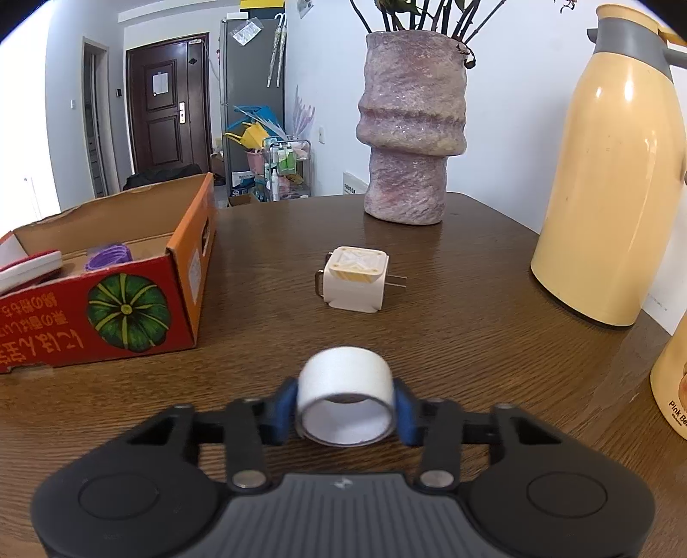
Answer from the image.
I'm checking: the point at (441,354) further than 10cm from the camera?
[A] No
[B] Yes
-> [B] Yes
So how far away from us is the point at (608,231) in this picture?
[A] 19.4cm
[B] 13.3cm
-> [A] 19.4cm
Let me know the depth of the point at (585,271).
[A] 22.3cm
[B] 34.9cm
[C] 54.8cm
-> [A] 22.3cm
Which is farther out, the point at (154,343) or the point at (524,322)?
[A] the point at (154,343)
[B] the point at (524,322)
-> [B] the point at (524,322)
